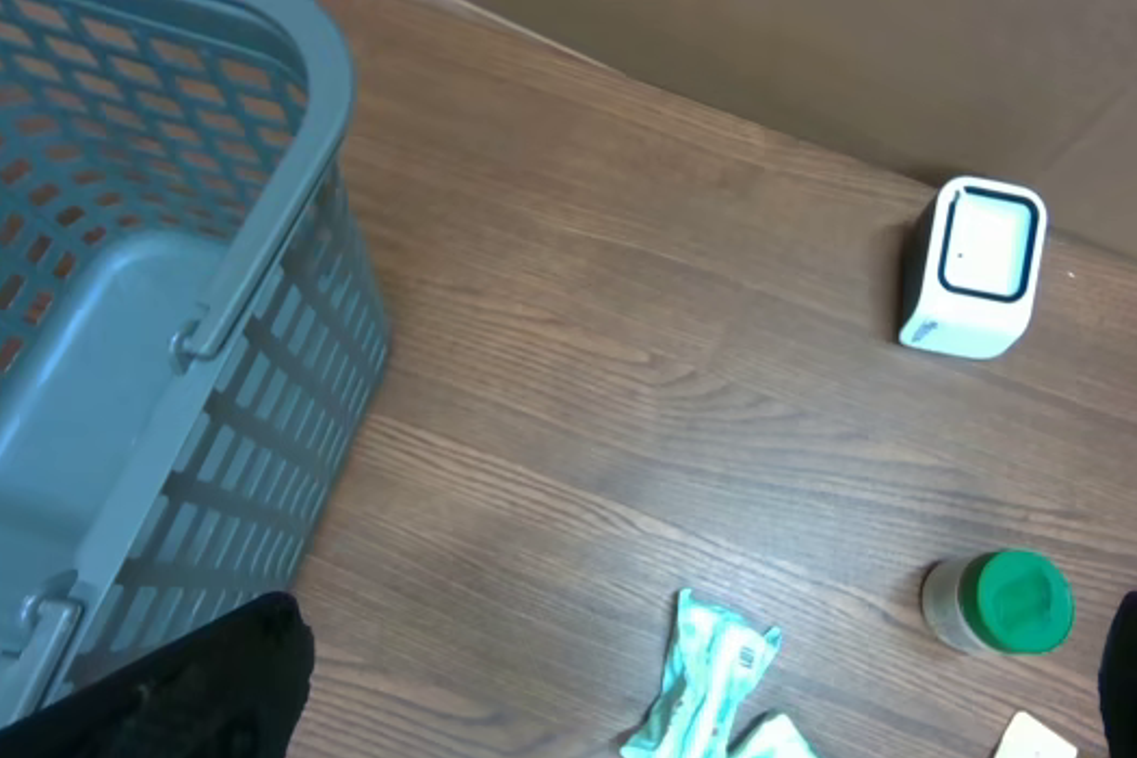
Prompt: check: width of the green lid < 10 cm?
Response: yes

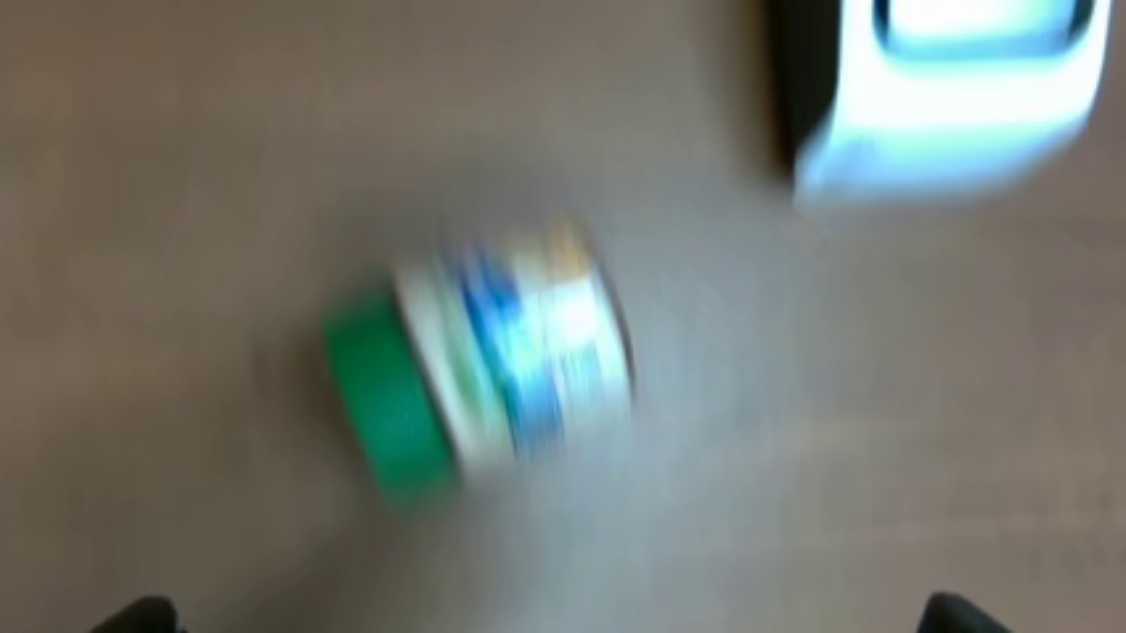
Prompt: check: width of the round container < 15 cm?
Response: yes

